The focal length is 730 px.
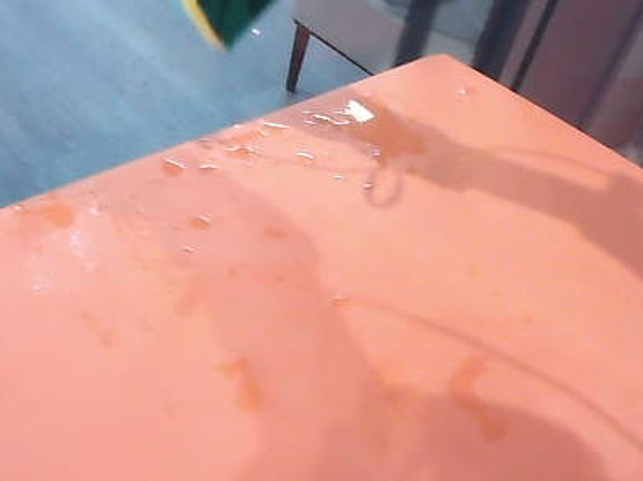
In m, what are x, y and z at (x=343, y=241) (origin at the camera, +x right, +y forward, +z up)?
(0.015, 0.514, -0.001)

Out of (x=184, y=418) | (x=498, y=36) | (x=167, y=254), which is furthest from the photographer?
(x=498, y=36)

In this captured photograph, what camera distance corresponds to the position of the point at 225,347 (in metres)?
0.424

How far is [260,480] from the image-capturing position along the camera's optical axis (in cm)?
36.9

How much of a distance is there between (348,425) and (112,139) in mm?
1382

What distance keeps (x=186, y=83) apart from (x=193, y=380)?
5.172 feet

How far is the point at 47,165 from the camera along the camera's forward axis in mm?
1543

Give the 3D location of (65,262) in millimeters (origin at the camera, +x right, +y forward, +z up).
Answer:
(-159, 447, -14)

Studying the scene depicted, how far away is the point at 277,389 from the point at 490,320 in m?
0.157

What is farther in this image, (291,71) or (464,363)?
(291,71)

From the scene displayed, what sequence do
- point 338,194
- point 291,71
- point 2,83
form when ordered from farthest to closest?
point 291,71
point 2,83
point 338,194

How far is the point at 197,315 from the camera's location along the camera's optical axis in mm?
437

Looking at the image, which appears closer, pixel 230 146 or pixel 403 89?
pixel 230 146

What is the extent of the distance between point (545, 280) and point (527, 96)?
18.44 inches

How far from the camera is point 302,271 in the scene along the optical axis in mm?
484

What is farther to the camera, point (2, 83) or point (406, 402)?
point (2, 83)

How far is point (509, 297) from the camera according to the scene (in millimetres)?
504

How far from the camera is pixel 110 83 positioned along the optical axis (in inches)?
71.25

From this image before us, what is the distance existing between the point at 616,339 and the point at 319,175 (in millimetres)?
236

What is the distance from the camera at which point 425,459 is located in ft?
1.303

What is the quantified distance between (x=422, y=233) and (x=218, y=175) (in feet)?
0.510

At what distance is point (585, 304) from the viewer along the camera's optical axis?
51.4 centimetres

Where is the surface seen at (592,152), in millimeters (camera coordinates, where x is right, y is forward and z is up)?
(237, 661, 77)
